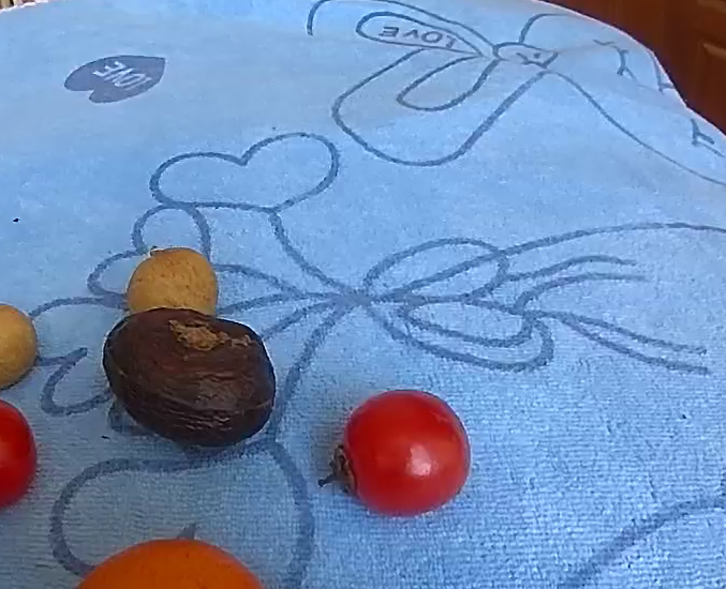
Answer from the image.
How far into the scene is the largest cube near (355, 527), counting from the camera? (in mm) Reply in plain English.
I can't find the largest cube in this picture.
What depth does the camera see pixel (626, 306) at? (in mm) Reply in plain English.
Roughly 212 mm from the viewpoint.
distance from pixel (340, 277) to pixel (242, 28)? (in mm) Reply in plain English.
Around 294 mm.
